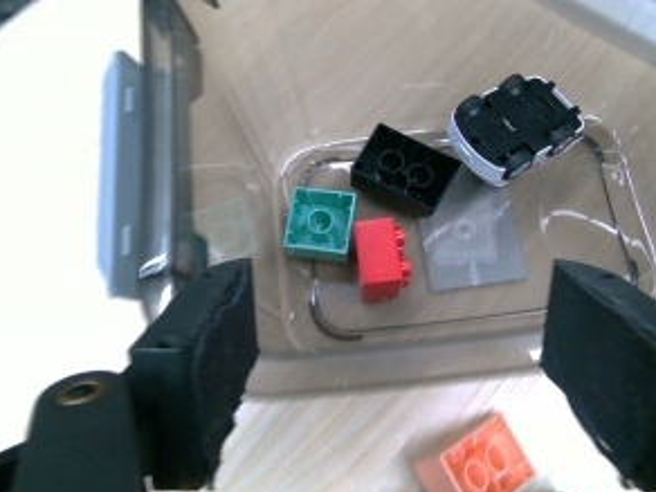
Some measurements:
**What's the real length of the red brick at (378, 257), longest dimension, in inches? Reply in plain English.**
I'd guess 1.5 inches.

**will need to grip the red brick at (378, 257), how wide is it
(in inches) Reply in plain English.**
It measures about 0.9 inches.

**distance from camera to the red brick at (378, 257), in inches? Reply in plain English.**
8.9 inches, roughly.

